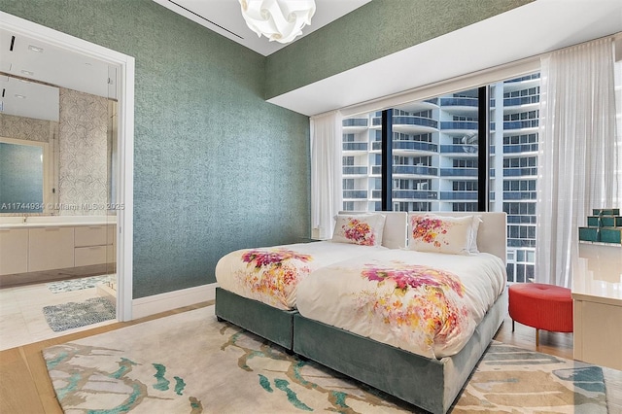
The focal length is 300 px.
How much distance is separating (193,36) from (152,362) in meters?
3.30

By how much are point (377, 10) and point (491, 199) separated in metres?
2.40

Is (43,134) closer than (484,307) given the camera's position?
No

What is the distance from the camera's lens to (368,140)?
461 cm

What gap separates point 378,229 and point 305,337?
1830 mm

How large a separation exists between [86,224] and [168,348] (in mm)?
3260

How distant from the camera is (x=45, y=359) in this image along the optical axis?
2.15 m

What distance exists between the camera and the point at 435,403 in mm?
1487

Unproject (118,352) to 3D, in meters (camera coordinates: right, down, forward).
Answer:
(-1.42, 1.07, 2.25)

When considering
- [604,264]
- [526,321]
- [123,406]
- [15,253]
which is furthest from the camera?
[15,253]

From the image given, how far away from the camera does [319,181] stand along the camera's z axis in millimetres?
4797

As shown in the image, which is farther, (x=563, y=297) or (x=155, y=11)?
(x=155, y=11)

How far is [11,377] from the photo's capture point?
1916 millimetres

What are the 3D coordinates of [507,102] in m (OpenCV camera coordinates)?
(2.25, -1.19, 3.47)

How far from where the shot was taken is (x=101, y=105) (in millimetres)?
4406

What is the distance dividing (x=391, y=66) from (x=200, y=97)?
85.5 inches

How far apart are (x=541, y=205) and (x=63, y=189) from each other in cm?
603

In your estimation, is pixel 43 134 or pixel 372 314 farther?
pixel 43 134

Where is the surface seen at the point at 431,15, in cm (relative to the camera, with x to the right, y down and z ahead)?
(107, -170, 269)

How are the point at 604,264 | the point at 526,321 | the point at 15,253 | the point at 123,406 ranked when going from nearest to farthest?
the point at 604,264 < the point at 123,406 < the point at 526,321 < the point at 15,253

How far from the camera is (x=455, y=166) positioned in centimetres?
382

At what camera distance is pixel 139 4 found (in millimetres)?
2992

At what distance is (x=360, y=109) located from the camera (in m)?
4.48
